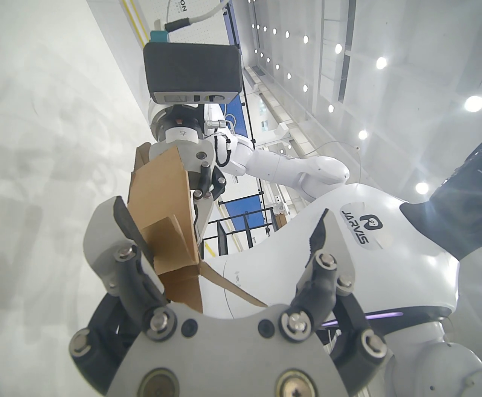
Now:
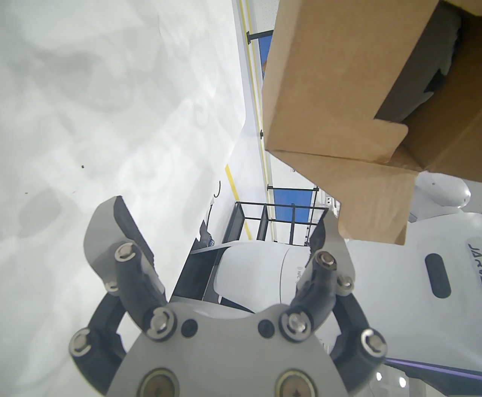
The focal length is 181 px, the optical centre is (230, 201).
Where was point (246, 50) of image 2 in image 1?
hidden
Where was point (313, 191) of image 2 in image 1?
[259, 195]
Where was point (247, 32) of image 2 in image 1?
hidden
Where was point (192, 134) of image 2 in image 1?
[98, 185]
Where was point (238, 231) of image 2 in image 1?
[200, 254]
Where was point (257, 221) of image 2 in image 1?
[216, 239]
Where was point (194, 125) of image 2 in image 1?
[98, 176]
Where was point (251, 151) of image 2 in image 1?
hidden
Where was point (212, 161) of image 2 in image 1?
hidden
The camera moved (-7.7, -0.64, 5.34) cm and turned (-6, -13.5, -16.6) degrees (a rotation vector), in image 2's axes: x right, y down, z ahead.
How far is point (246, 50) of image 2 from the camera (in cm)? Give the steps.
Match in image 1: hidden, so can't triangulate
Estimated depth ≈ 239.0 cm
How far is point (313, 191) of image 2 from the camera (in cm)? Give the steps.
Match in image 1: (259, 195)
Lens distortion: small
With the camera's turn undone = (259, 195) rotated by (6, 13.5, 16.6) degrees = (309, 191)
Shift in x = 309 - 313 = -4 px, too small to triangulate
Estimated depth ≈ 377.9 cm
